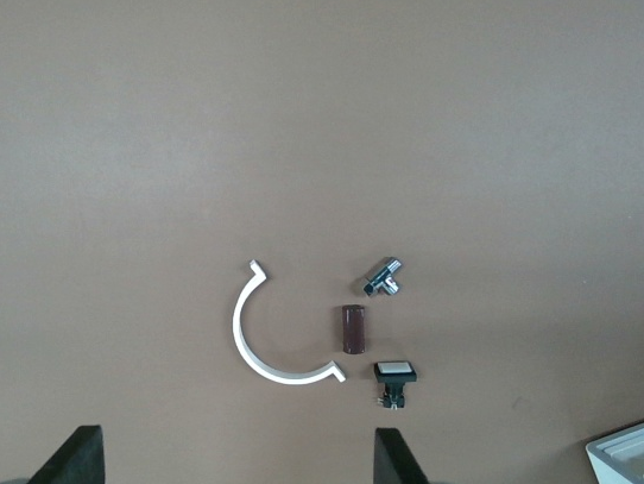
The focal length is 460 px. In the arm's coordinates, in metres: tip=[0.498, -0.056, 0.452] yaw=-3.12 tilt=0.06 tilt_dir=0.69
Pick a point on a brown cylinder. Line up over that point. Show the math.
Brown cylinder: at (352, 310)
Spot straight below the gripper: (275, 283)
Error right in the picture ≈ 0.099 m
Error up in the picture ≈ -0.033 m
Picture right, in the arm's axes = (cos(yaw), sin(yaw)) = (cos(-3.12), sin(-3.12)) = (-1.000, -0.022)
Picture up, in the arm's axes = (-sin(yaw), cos(yaw)) = (0.022, -1.000)
Move = error right × picture right + error up × picture up = 0.099 × (-1.000, -0.022) + (-0.033) × (0.022, -1.000) = (-0.100, 0.031) m
New position = tip + move = (0.498, -0.056) + (-0.100, 0.031) = (0.398, -0.025) m
Length of the move = √((-0.100)² + 0.031²) = 0.105 m
Lined up before the move (within 0.02 m)? 0.105 ≥ 0.02, so no
